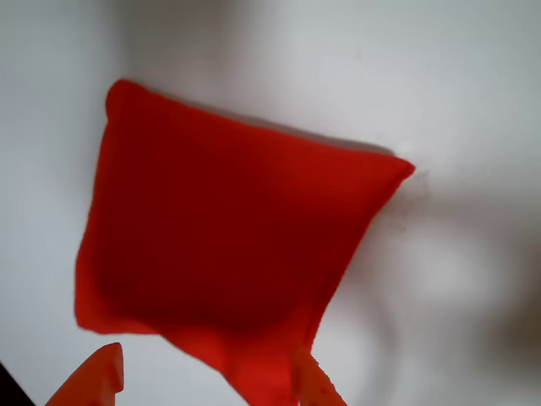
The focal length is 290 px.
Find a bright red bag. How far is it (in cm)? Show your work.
Pixel: (226, 227)
Edge pixels: (90, 214), (337, 285)
Apparent size = √((337 − 90)² + (285 − 214)²) = 257 px
True size ≈ 11.7 cm
Distance = focal length × true size ÷ apparent size = 290 × 11.7 ÷ 257 = 13.2 cm
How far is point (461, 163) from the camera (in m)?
0.119
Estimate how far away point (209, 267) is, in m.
0.135
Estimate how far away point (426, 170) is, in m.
0.121
